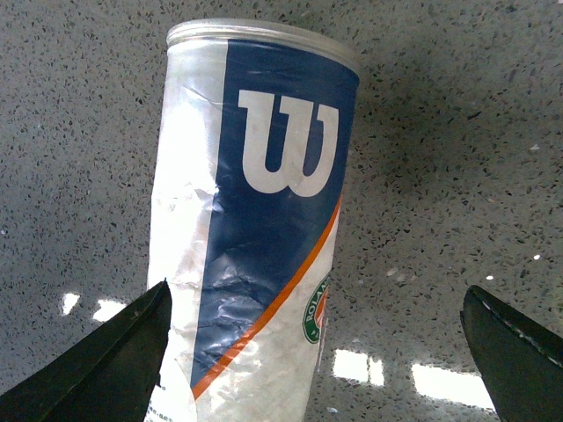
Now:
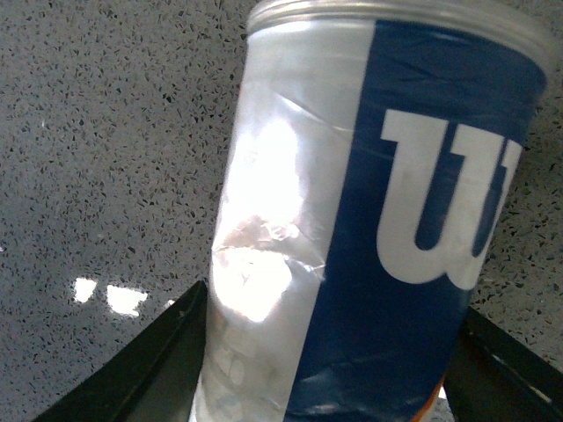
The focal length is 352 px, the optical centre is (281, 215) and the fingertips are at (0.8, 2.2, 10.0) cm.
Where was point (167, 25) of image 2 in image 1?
[137, 44]
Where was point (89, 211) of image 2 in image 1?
[78, 195]
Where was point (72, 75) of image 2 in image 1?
[62, 85]
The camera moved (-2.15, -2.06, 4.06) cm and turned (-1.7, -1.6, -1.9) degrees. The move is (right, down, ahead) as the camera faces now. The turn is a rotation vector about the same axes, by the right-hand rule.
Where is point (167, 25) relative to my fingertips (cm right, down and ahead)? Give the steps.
Match in image 1: (137, 44)
Lens distortion: small
With the camera's turn undone = (137, 44) rotated by (1.7, 1.6, 1.9) degrees = (152, 28)
Disparity in x = 152 - 167 = -15 px
Pixels from centre = 152 - 281 = -129 px
Depth = (focal length * move right - pixels from centre * move ahead) / disparity = (352 * (-2.15) - (-129) * 4.06) / (-15) = (-756.8 - (-523.74)) / (-15) = -233.06 / (-15) = 15.5 cm
Right of the camera ≈ -5.1 cm
Down from the camera ≈ -8.5 cm
Offset = (right, down, depth) - fingertips = (-5.1, -8.5, 15.5) - (0.8, 2.2, 10.0) = (-5.9, -10.7, 5.5) cm
Would the fingertips close on that exact spot? no
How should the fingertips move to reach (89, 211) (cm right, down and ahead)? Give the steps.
Match in image 1: (78, 195)
Lens distortion: small
With the camera's turn undone = (78, 195) rotated by (1.7, 1.6, 1.9) degrees = (91, 178)
Disparity in y = 178 - 211 = -33 px
Pixels from centre = 178 - 215 = -37 px
Depth = (focal length * move down - pixels from centre * move ahead) / disparity = (352 * (-2.06) - (-37) * 4.06) / (-33) = (-725.12 - (-150.22)) / (-33) = -574.9 / (-33) = 17.4 cm
Right of the camera = (x - centre x) * depth / focal length = (89 - 281) * 17.4 / 352 = -9.5 cm
Down from the camera = (y - centre y) * depth / focal length = (211 - 215) * 17.4 / 352 = -0.2 cm
Offset = (right, down, depth) - fingertips = (-9.5, -0.2, 17.4) - (0.8, 2.2, 10.0) = (-10.3, -2.4, 7.4) cm
Would the fingertips close on that exact spot? no
